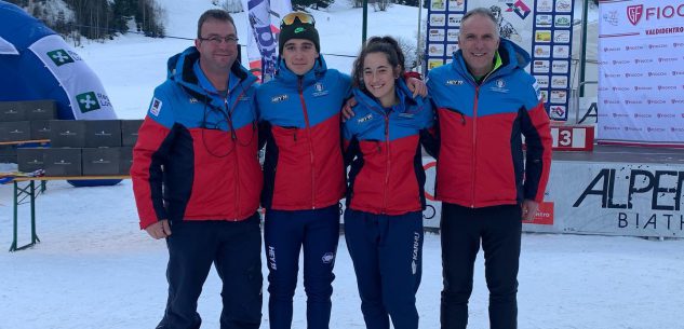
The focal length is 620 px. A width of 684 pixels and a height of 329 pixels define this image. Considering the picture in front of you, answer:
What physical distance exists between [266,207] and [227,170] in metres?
0.27

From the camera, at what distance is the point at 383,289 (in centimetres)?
291

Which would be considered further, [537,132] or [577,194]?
[577,194]

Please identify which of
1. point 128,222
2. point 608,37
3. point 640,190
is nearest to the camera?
point 640,190

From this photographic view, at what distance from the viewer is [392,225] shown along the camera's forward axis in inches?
113

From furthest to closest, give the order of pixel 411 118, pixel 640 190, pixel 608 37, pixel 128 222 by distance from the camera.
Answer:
pixel 608 37
pixel 128 222
pixel 640 190
pixel 411 118

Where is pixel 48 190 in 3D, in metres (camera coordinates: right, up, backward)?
(-4.37, -0.39, -9.21)

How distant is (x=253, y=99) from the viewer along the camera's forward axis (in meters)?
3.03

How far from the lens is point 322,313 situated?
2992 millimetres

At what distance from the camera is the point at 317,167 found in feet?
9.57

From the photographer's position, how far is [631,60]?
8398mm

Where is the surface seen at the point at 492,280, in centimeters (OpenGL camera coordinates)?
(73, -57, -303)

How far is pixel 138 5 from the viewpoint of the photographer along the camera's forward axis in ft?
140

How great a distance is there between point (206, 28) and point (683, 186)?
494cm

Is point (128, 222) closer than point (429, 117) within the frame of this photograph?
No

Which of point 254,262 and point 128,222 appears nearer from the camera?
point 254,262

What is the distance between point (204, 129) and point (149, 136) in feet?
0.82

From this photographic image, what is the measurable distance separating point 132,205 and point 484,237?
6116 mm

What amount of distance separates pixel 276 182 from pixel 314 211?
9.1 inches

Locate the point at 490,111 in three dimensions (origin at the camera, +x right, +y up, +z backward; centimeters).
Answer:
(69, 25, -290)

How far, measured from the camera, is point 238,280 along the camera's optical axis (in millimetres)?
3018

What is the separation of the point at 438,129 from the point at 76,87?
8.12 metres

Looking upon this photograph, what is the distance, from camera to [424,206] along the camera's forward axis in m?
3.00
